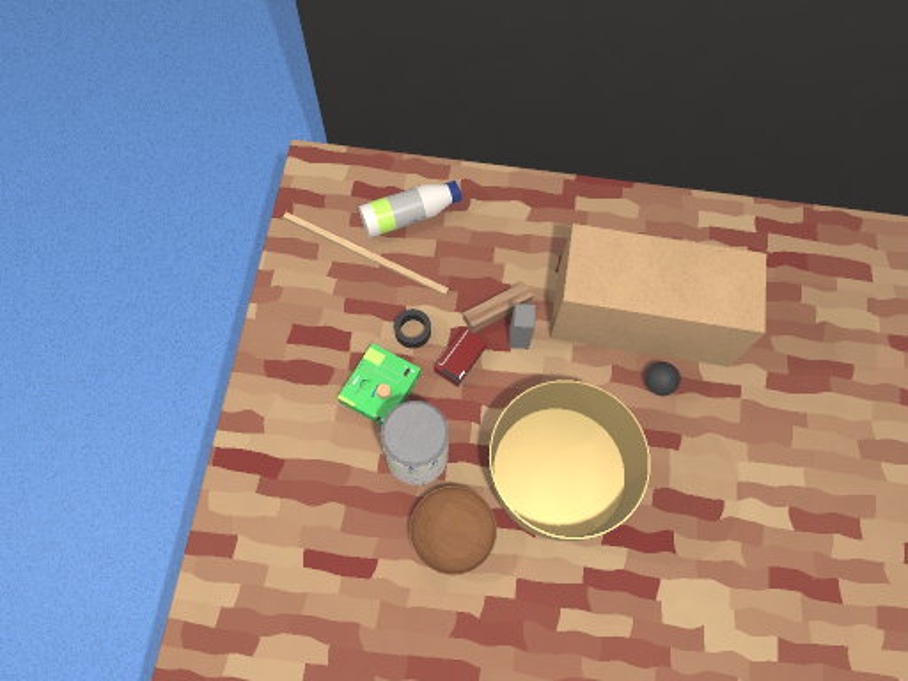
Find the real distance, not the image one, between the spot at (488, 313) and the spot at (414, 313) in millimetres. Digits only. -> 95
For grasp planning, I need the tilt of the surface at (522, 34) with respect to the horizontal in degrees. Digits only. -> 90
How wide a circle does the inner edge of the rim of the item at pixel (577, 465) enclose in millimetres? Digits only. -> 174
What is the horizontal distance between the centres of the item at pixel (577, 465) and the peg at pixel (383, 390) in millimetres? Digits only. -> 232
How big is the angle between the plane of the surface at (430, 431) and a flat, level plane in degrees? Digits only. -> 0
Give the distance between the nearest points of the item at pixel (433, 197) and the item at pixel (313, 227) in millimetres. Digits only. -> 16
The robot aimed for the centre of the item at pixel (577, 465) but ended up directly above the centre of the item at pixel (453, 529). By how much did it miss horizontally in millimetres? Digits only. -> 146
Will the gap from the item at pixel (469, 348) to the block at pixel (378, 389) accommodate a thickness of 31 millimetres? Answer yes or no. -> No
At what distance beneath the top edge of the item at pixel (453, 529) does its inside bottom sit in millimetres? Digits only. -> 22
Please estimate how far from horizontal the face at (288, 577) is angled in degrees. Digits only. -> 0
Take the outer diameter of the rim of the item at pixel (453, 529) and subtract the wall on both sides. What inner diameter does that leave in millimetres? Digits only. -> 97
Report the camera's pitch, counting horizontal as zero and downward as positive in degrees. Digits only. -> 68
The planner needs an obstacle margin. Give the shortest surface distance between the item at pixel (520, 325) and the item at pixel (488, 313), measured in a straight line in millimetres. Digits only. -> 16
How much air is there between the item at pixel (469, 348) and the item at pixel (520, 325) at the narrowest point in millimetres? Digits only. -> 29
